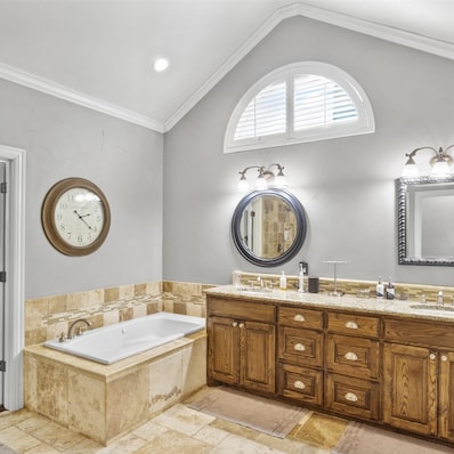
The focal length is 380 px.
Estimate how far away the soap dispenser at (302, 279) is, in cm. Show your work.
Endpoints: (302, 261), (301, 292)
Real span ≈ 28.7 cm
Span in the image = √((302 - 301)² + (292 - 261)²) = 31 px
Distance = focal length × real span / span in the image = 380 × 28.7 / 31 = 351.8 cm
